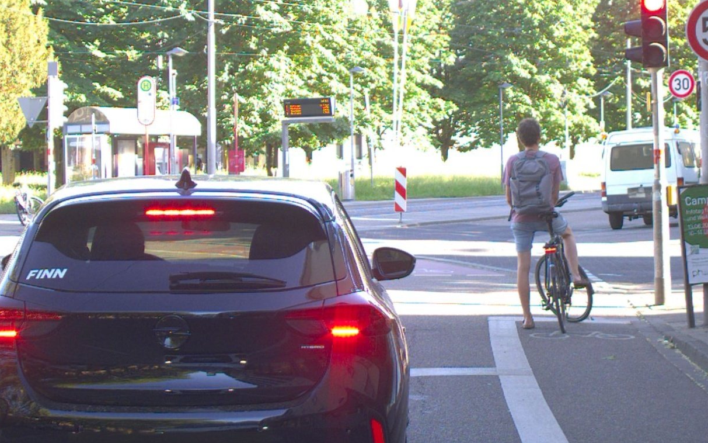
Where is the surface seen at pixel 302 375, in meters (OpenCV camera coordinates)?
(-0.18, 0.53, 6.97)

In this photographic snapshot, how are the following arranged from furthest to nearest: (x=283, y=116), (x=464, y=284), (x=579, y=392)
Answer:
(x=283, y=116) > (x=464, y=284) > (x=579, y=392)

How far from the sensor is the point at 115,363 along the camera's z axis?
7048mm

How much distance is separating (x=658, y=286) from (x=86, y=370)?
701 inches

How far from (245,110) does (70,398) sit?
227 feet

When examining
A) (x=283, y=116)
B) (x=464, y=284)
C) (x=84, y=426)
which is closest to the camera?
(x=84, y=426)

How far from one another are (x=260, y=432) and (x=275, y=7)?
66942mm

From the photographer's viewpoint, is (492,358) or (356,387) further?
(492,358)

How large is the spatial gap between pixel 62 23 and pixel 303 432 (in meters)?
58.7

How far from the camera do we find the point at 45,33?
63517mm

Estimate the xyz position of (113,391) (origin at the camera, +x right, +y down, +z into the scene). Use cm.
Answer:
(-84, 59, 698)

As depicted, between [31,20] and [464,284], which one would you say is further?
[31,20]

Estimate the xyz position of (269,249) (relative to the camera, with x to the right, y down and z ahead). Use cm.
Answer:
(-31, 10, 729)

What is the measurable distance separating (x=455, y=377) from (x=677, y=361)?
219 cm

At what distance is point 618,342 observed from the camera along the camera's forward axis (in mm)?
17057

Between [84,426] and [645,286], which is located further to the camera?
[645,286]

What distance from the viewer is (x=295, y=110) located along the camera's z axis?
251 ft

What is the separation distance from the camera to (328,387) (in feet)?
22.8

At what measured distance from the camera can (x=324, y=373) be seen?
270 inches

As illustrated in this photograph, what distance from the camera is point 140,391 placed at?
694 centimetres

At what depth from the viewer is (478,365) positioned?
48.8 feet

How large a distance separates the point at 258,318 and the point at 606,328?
37.9 feet

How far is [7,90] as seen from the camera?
6322 cm
